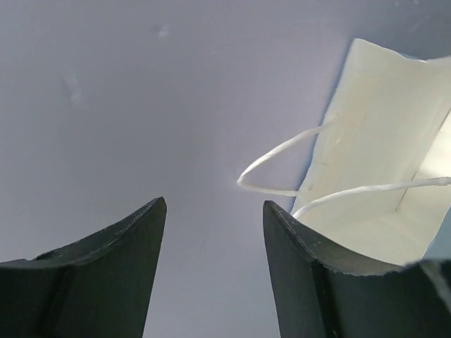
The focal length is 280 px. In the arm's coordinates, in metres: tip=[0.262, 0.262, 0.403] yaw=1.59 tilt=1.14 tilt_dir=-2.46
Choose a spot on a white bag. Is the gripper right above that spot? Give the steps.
White bag: pixel (384, 137)
Where the gripper would land: (446, 171)
Gap right in the image ≈ -0.017 m
Gap up in the image ≈ 0.043 m
Image right, in the arm's axes = (cos(yaw), sin(yaw)) = (cos(1.59), sin(1.59)) = (-0.019, 1.000)
Image up, in the arm's axes = (-sin(yaw), cos(yaw)) = (-1.000, -0.019)
Move = gap right × image right + gap up × image up = -0.017 × (-0.019, 1.000) + 0.043 × (-1.000, -0.019) = (-0.043, -0.018) m
Goal = tip + move = (0.262, 0.262) + (-0.043, -0.018) = (0.219, 0.244) m
Distance to move = √((-0.043)² + (-0.018)²) = 0.047 m
Lined up (within 0.02 m)? 0.047 ≥ 0.02, so no
